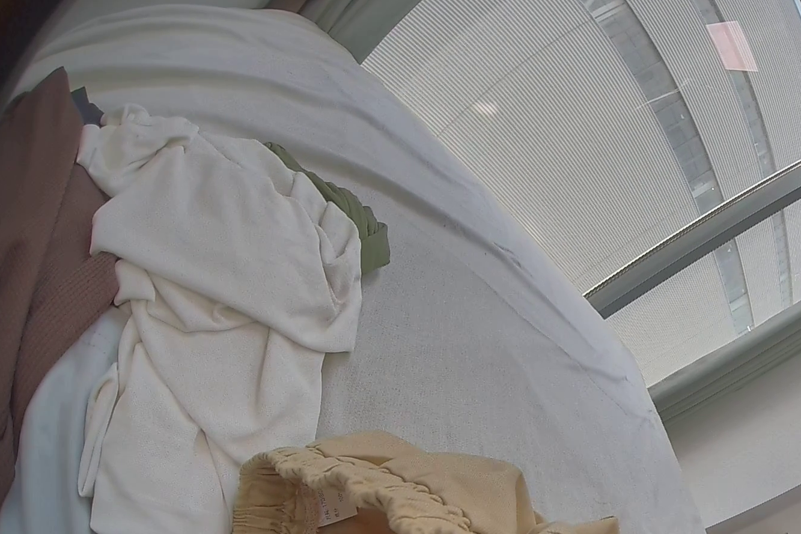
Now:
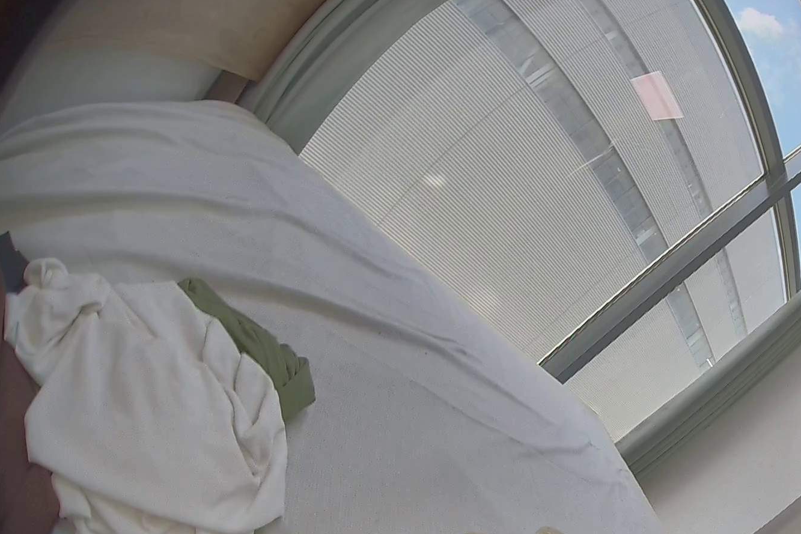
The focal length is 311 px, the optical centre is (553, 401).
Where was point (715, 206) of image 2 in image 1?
[779, 167]
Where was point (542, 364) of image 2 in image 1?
[586, 297]
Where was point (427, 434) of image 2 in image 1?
[485, 321]
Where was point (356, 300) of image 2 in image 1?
[423, 193]
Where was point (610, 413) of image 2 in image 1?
[646, 357]
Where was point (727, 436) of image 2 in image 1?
[758, 402]
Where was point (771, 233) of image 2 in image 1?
out of view
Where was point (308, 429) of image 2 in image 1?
[379, 288]
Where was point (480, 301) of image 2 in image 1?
[532, 224]
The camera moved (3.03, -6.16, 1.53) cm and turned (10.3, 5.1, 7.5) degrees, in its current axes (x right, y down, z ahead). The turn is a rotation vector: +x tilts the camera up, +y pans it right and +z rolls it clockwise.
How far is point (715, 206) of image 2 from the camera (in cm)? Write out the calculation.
Match in image 1: (779, 167)
Lens distortion: too large to triangulate
Depth by eye ≈ 130.6 cm
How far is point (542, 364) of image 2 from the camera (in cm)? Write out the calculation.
Match in image 1: (586, 297)
Lens distortion: small
Without the rotation = (586, 297) rotated by (-10.3, -5.1, -7.5) degrees = (548, 355)
Disparity in y = 355 − 364 = -9 px, too small to triangulate
Depth by eye ≈ 154.0 cm
